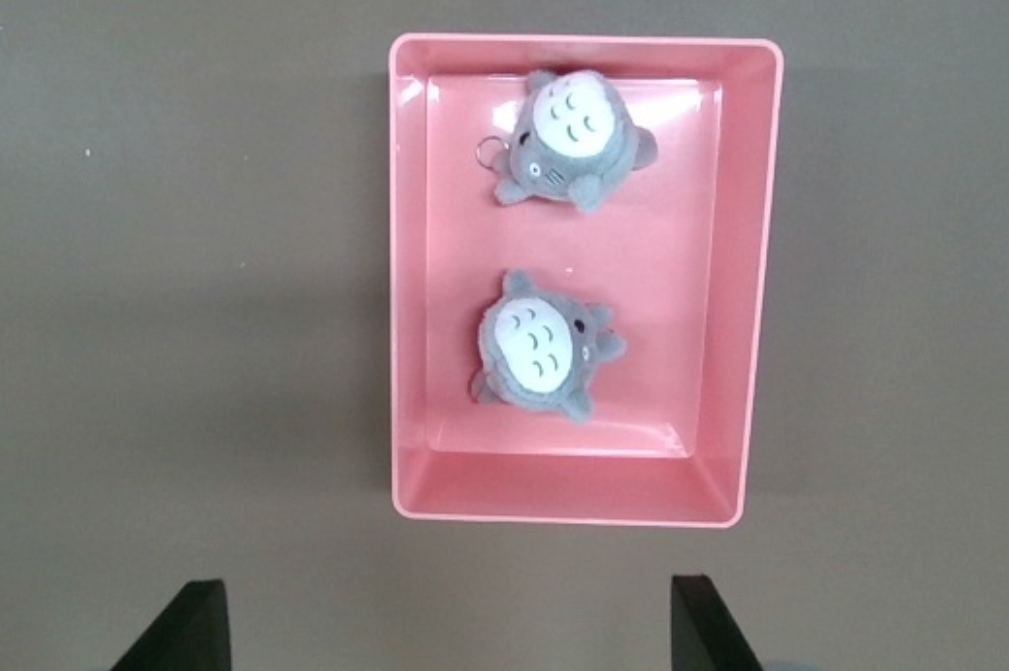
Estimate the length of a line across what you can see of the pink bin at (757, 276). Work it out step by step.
Physical span ~ 32.5 cm
Opposite edges: (574, 522), (585, 37)
Span in the image = sqrt((585 - 574)**2 + (522 - 37)**2) = 485 px
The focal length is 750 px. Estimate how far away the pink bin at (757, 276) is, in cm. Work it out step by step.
Distance = focal length * physical span / span in the image = 750 * 32.5 / 485 = 50.3 cm
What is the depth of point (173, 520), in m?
0.638
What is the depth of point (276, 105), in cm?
56.7
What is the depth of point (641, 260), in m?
0.579
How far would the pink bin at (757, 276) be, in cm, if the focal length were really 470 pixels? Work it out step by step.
Distance = focal length * physical span / span in the image = 470 * 32.5 / 485 = 31.5 cm
